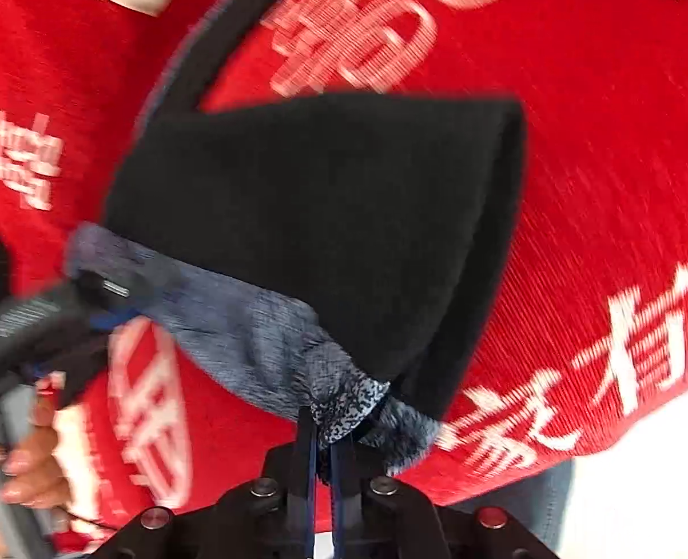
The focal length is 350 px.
> So how far away from us is point (163,47) in this picture, in inches? No need to be exact. Return JSON.
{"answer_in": 13}
> distance from camera to point (553,137), in inches? No need to be exact. Return JSON.
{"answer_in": 4}
> Order point (299,185) and point (540,273) by distance to the camera: which is closest? Return JSON.
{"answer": "point (540,273)"}
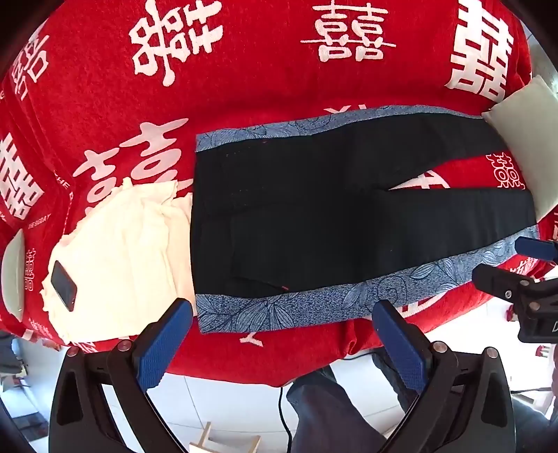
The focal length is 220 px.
> So how far away from us is point (393,74) in this picture, in inches? No need to be exact. Return JSON.
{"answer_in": 13}
> distance from camera to point (398,88), in inches? No need to be exact. Return JSON.
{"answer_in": 14}
> Order point (429,305) and point (302,124) by distance to the camera: which is closest? Return JSON.
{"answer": "point (429,305)"}
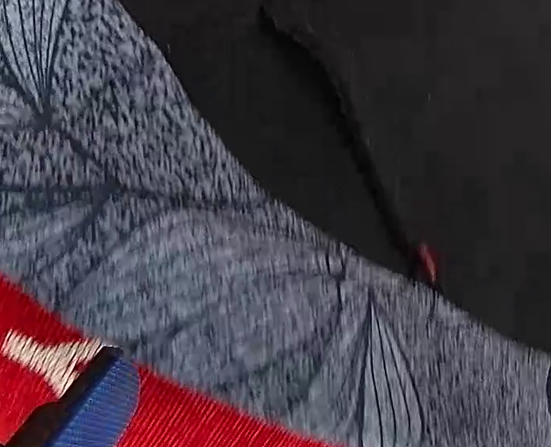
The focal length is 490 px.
> So how far away from us is point (121,421) in this picture, in inches? No need to be exact. Return JSON.
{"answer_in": 4}
> distance from camera to point (141,387), in inches? No need to be exact. Return JSON.
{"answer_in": 5}
> Order point (14,368) and point (241,423) by distance to the camera: which is closest? Return JSON.
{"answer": "point (14,368)"}
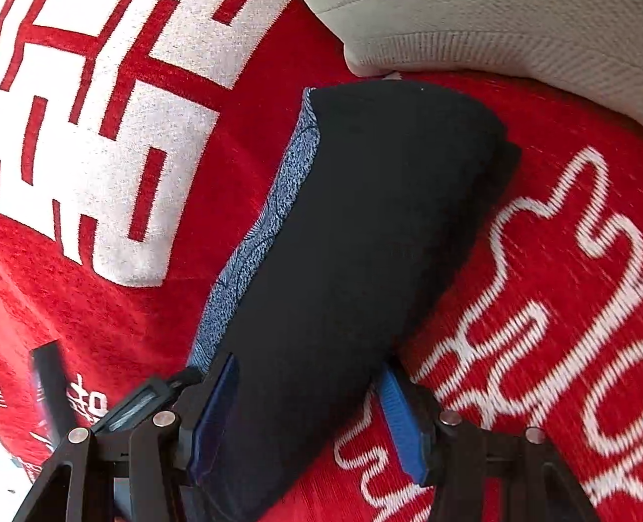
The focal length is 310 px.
> So how far away from us is point (116,57) in this picture, in inches? No need to be exact. Return JSON.
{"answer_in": 6}
> distance from camera to point (321,73), in inches? No need to be exact. Return JSON.
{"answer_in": 9}
